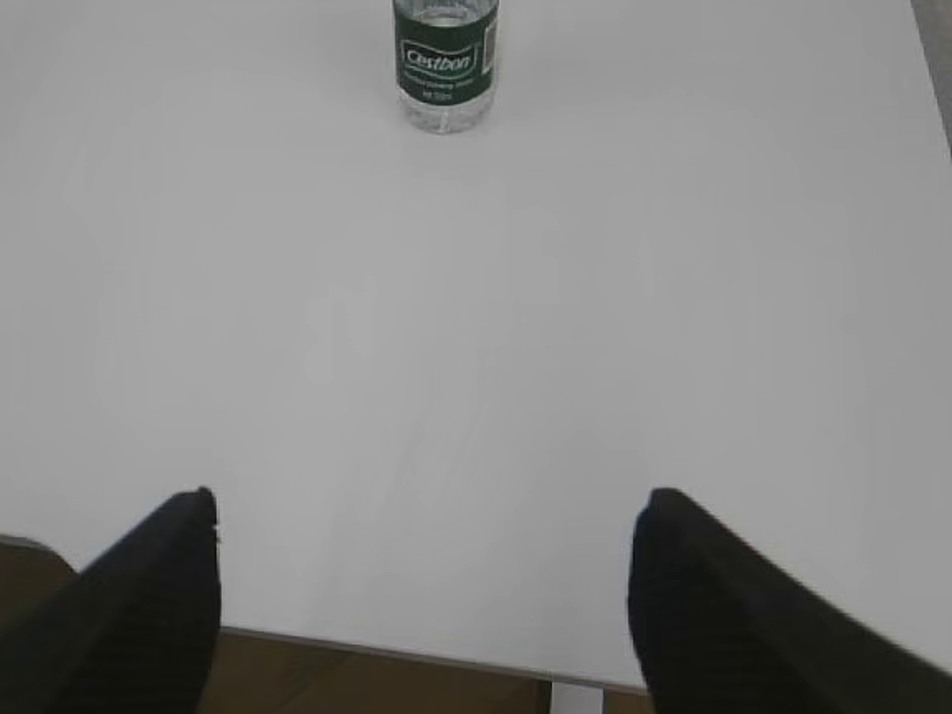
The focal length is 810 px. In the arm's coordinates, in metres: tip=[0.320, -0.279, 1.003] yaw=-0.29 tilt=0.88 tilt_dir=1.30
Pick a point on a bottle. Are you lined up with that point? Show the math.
Bottle: pixel (443, 57)
Going straight down, the gripper lands at: (422, 663)
Offset right in the picture ≈ 0.016 m
Offset up in the picture ≈ 0.301 m
Picture right, in the arm's axes = (cos(yaw), sin(yaw)) = (cos(-0.29), sin(-0.29)) = (0.958, -0.286)
Picture up, in the arm's axes = (-sin(yaw), cos(yaw)) = (0.286, 0.958)
Move = offset right × picture right + offset up × picture up = 0.016 × (0.958, -0.286) + 0.301 × (0.286, 0.958) = (0.101, 0.284) m
New position = tip + move = (0.320, -0.279) + (0.101, 0.284) = (0.421, 0.005) m
Distance to move = √(0.101² + 0.284²) = 0.301 m
Lined up (within 0.02 m)? 0.301 ≥ 0.02, so no
